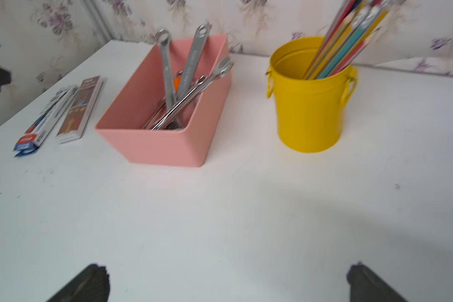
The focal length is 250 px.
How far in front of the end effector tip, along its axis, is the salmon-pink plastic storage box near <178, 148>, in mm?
Approximately 252 millimeters.
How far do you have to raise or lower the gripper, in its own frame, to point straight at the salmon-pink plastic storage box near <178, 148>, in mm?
Down: 88 millimeters.
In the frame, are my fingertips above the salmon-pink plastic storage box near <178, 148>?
No.
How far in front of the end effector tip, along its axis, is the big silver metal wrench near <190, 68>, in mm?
Approximately 404 millimeters.
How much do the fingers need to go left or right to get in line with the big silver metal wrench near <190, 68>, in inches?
Left: 2.2 inches.
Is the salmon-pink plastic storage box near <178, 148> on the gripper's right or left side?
Left.
